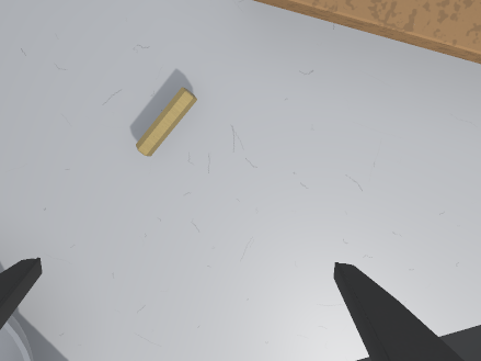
**What is the lateral distance, with direction, from the gripper tips to the driver bit? Answer in a sentence.**
It's 1.5cm to the left.

**how much do we translate the arm in the plane normal to the approach direction to target the point at (449, 114)
Tell me briefly.**
About 11.8cm to the right and 3.2cm up.

**Ignoring left-right and up-down, how far ahead of the fingers along the gripper's pointing direction is the driver bit? Answer in a sentence.**
The driver bit is 7.0cm ahead.

